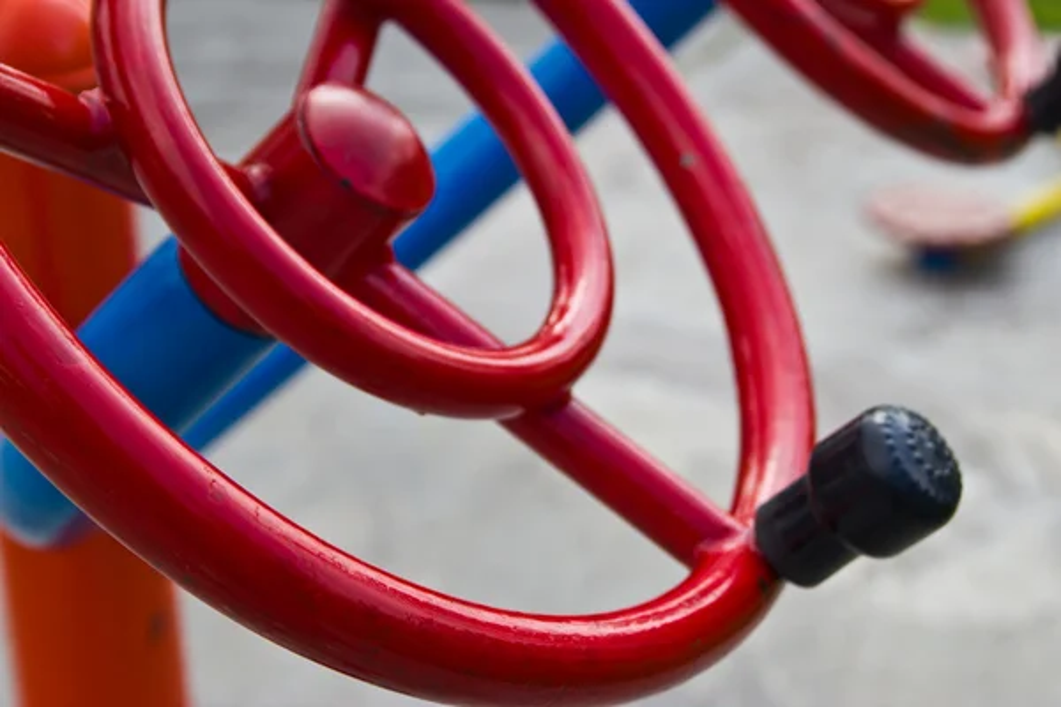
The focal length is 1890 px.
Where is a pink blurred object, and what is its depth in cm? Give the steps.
Pixel: (939, 218)
Opposite edges: (867, 211), (1012, 225)
Apparent span = √((1012 − 867)² + (225 − 211)²) = 146 px
Real span ≈ 30.0 cm
Distance from the camera = focal length × real span ÷ apparent span = 1890 × 30.0 ÷ 146 = 388.4 cm
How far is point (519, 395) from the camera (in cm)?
153.4
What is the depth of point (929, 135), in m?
1.964
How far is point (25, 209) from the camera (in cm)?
166.6
